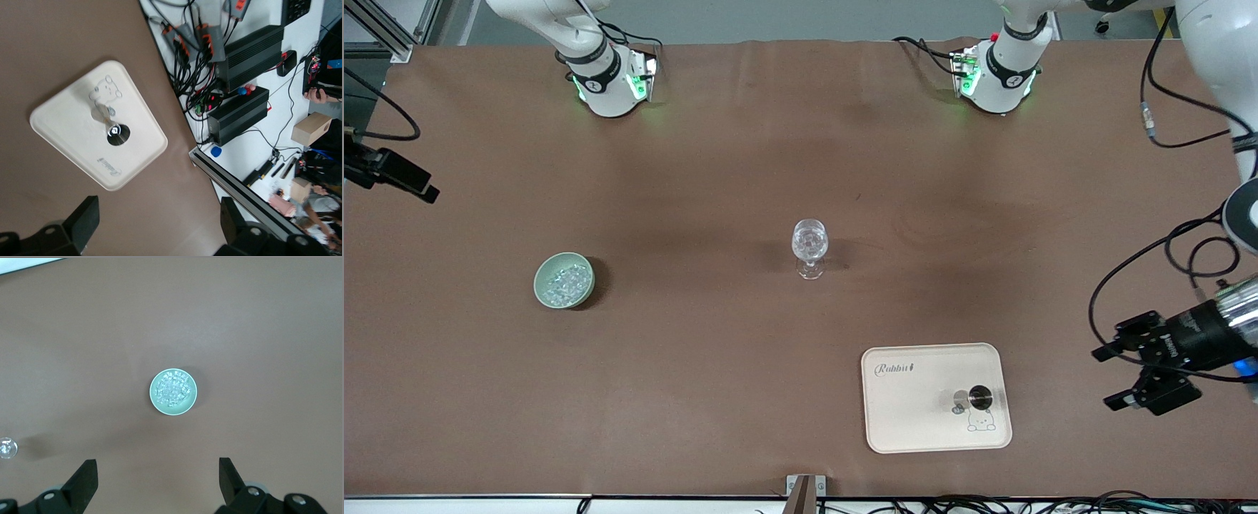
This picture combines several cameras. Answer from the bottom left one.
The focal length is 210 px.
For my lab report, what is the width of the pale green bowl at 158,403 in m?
approximately 0.138 m

